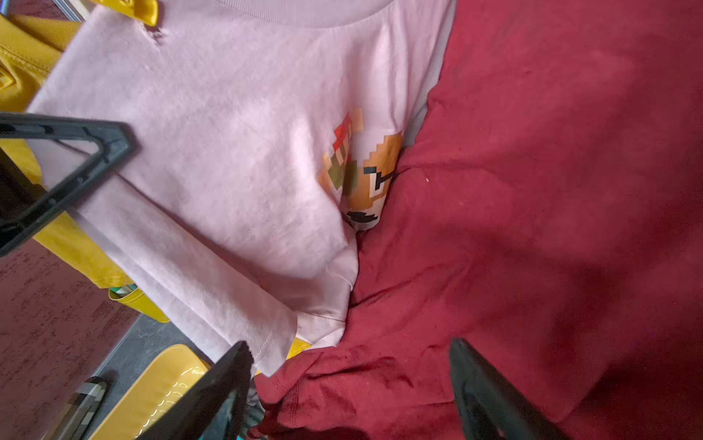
Question: Please report the left/right offset of the yellow clothespin located at (147, 14) from the gripper.
Answer: Something like 11.1 cm to the left.

Question: How far ahead of your fingertips is the yellow clothespin located at (147, 14), counting only the way the gripper faces?
Answer: It's 10.3 cm.

Question: Based on the wrist camera, what up or down move of the end effector aligns it with the yellow clothespin located at (147, 14)?
Answer: Nudge it 12.0 cm up.

